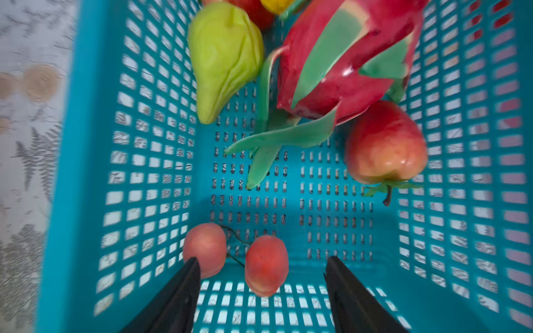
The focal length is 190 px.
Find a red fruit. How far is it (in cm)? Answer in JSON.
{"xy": [267, 257], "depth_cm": 14.8}
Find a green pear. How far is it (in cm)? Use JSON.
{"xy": [226, 47], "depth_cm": 13.8}
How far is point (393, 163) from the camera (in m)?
0.143
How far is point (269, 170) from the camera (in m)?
0.192
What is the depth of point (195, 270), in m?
0.089
